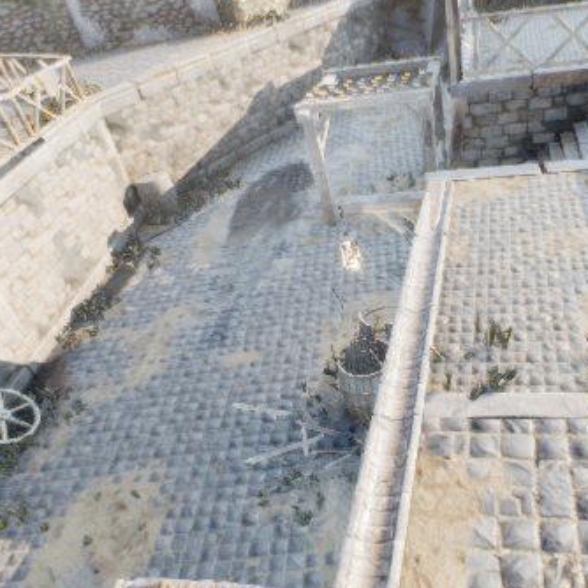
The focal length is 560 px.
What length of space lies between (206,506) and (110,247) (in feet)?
31.6

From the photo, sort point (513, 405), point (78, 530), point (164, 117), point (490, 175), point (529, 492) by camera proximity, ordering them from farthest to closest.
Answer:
point (164, 117)
point (78, 530)
point (490, 175)
point (513, 405)
point (529, 492)

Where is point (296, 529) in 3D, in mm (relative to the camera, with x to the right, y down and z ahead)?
(65, 3315, 7737)

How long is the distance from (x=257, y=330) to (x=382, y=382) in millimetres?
7293

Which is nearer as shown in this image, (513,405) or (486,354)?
(513,405)

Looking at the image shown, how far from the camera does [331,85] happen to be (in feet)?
47.9

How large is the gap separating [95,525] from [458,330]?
6.52 metres

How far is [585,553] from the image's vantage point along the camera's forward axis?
320 cm

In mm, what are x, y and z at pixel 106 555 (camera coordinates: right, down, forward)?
(-2611, 3769, 8296)

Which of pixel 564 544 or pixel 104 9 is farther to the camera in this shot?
pixel 104 9

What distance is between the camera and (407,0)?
24.3 metres

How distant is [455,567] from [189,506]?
6.01 metres

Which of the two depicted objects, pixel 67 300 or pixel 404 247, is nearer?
pixel 404 247

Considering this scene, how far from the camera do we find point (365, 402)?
8533 millimetres

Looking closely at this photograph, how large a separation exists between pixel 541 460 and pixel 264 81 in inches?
769

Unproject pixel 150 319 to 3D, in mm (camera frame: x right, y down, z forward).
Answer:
(-3103, 649, 13403)

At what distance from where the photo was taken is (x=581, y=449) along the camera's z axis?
3.82 metres

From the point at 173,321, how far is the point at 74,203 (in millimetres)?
4430

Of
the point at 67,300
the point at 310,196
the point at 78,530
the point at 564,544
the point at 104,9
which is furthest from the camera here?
the point at 104,9

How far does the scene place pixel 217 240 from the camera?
630 inches

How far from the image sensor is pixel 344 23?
77.1 ft

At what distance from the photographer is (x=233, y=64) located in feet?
65.8

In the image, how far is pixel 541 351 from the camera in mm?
4815
